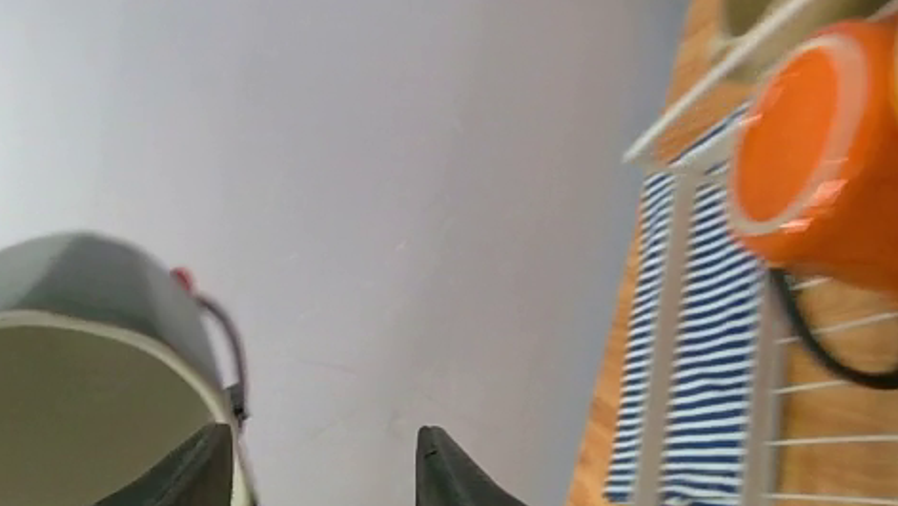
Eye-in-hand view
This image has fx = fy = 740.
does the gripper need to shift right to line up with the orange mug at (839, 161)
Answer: Yes
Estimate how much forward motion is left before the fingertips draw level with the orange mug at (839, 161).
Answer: About 10.9cm
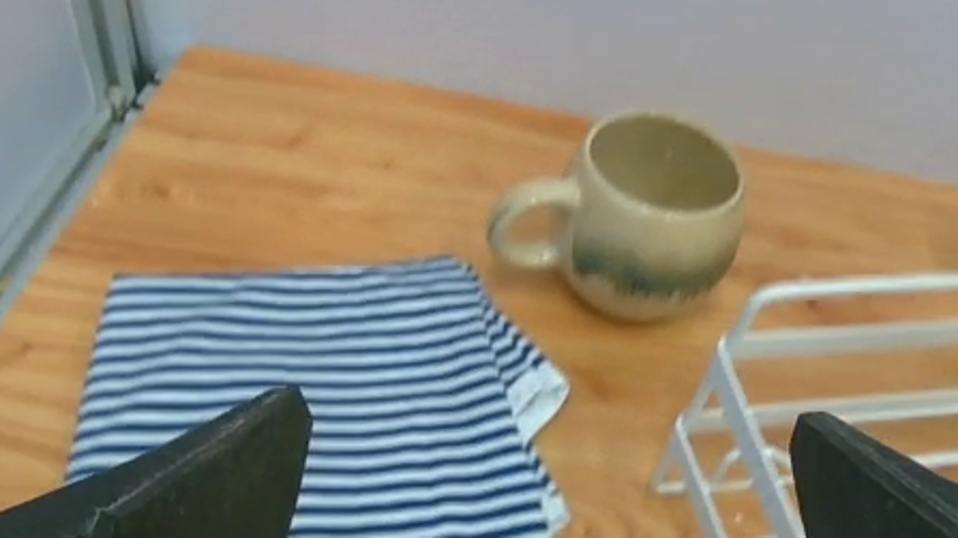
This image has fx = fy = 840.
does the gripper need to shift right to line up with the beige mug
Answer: Yes
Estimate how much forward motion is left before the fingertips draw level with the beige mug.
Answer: About 21.0cm
